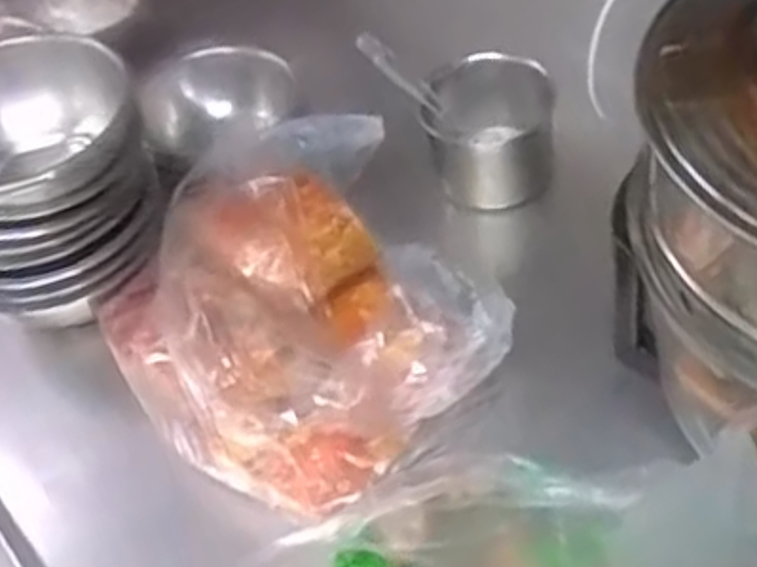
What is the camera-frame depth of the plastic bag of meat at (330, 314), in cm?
79.5
